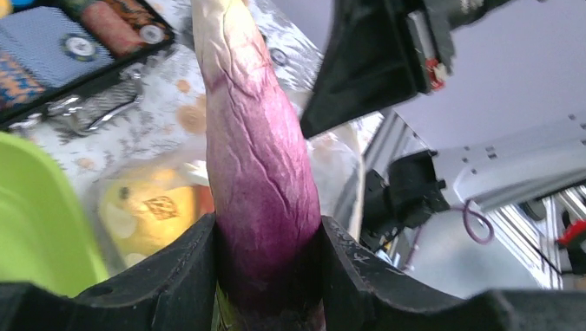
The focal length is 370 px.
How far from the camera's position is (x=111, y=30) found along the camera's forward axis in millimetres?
436

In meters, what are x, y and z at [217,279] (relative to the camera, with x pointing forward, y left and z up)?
(0.129, 0.027, -0.040)

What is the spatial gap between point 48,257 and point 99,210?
0.085 meters

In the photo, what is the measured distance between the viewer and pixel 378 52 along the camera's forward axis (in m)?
0.239

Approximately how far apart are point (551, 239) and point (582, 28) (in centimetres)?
59.8

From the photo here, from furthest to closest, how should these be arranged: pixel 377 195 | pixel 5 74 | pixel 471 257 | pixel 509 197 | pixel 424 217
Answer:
pixel 509 197, pixel 471 257, pixel 377 195, pixel 424 217, pixel 5 74

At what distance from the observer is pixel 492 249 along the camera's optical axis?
2.589 feet

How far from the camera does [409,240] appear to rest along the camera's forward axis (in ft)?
2.094

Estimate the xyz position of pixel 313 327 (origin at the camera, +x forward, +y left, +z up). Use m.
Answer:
(0.128, -0.007, -0.056)

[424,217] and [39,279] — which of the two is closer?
[39,279]

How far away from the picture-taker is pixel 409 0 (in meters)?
0.228

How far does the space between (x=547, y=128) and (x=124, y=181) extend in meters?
0.447

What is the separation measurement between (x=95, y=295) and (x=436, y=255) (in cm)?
67.7

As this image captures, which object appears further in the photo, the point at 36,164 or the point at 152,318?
the point at 36,164

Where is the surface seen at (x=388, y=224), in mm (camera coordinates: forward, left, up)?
(550, -139, -87)

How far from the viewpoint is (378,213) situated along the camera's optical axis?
55.0 centimetres

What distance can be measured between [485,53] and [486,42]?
0.79 inches

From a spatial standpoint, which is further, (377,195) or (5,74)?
(377,195)

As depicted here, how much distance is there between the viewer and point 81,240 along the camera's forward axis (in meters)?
0.277

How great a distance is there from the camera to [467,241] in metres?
0.747

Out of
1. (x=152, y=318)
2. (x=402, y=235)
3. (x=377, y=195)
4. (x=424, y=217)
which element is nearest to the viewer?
(x=152, y=318)

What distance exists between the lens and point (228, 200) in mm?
114

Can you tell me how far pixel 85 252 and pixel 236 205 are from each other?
0.223 m
